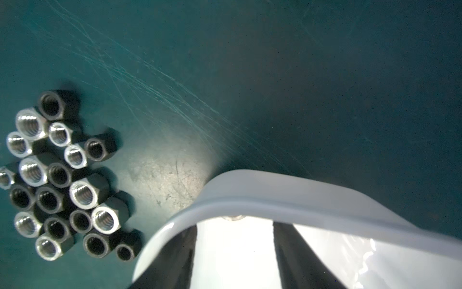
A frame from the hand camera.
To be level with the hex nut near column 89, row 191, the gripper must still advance 3.8 cm.
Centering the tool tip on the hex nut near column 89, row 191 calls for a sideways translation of 11.7 cm left.
